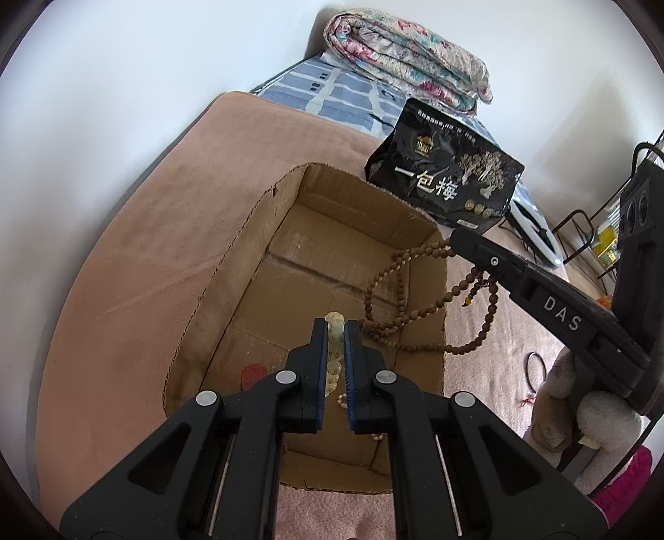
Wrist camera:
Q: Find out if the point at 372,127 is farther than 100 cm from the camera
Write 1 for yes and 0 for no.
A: 0
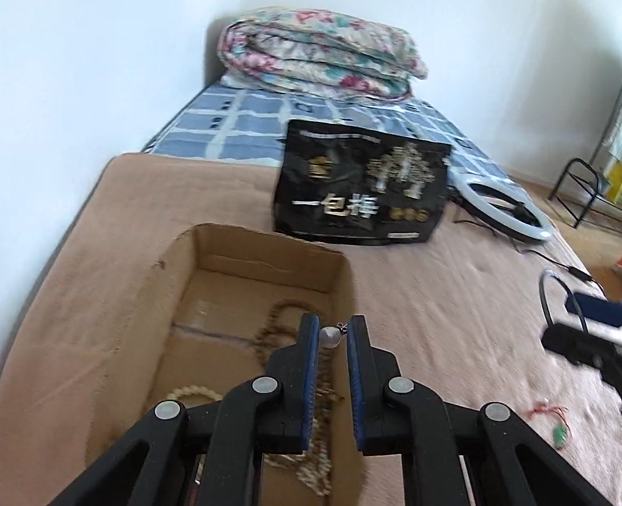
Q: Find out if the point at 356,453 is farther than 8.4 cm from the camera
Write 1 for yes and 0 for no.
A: 1
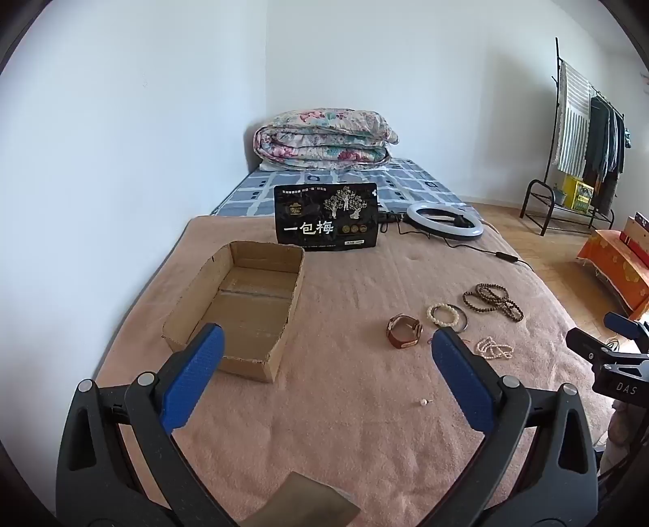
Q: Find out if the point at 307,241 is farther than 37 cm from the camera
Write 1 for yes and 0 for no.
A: 1
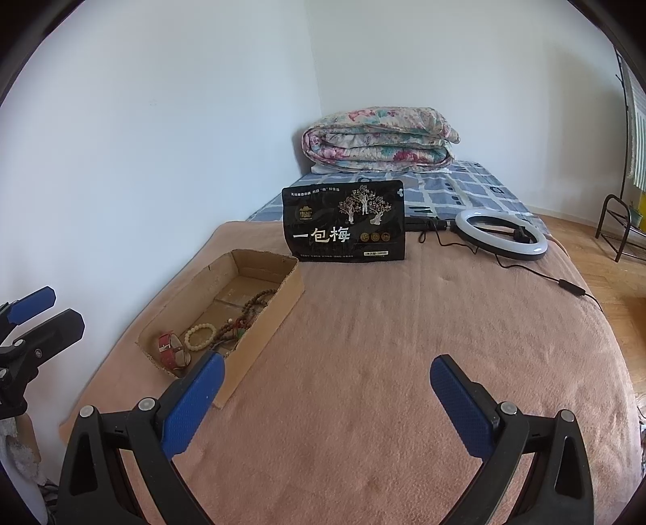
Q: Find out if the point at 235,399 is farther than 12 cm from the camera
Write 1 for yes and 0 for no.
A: 1
